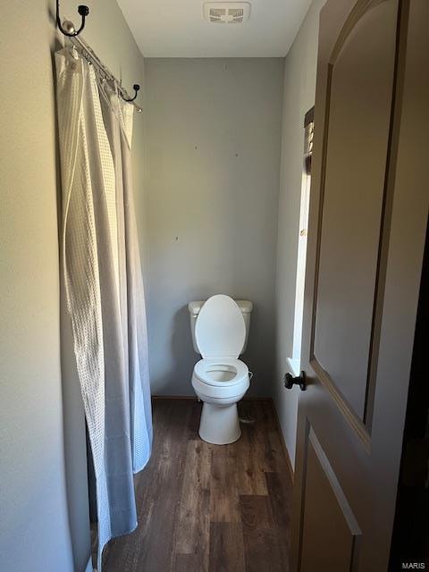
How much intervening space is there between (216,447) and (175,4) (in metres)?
2.46

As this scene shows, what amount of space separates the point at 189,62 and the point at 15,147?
1.99 metres

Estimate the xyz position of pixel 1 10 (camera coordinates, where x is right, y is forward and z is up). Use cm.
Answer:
(-49, 86, 63)

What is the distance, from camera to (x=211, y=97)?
2568 mm

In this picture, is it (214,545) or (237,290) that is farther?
(237,290)

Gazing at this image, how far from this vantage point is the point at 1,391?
896mm

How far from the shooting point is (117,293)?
4.85 ft

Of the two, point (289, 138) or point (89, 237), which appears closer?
point (89, 237)

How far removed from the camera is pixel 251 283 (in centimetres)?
278

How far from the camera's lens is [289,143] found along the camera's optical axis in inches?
91.7

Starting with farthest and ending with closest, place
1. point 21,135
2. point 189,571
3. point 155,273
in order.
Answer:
point 155,273
point 189,571
point 21,135

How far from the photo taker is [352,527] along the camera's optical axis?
773 mm

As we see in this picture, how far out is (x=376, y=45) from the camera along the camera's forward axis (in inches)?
27.6

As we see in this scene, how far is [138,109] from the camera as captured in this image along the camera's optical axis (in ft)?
6.70

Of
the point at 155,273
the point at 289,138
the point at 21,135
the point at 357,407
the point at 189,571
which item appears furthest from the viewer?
the point at 155,273

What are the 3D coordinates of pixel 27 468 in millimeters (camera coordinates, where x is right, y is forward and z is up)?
(-504, 1013, -492)

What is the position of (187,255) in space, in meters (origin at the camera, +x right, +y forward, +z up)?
(-0.20, 2.76, 0.23)

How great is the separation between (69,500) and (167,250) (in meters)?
1.76

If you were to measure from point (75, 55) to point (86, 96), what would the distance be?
12 centimetres

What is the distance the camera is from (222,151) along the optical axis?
263cm

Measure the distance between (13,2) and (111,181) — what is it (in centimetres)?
63

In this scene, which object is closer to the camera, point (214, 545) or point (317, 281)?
point (317, 281)

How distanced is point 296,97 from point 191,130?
0.79 meters
